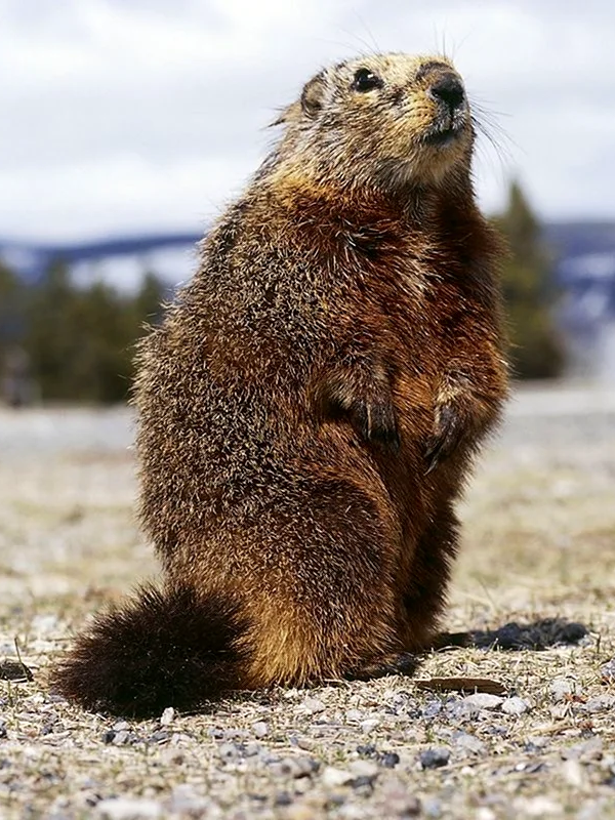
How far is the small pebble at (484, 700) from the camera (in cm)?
579.7
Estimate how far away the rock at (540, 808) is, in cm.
423.0
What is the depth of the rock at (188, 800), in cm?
435.5
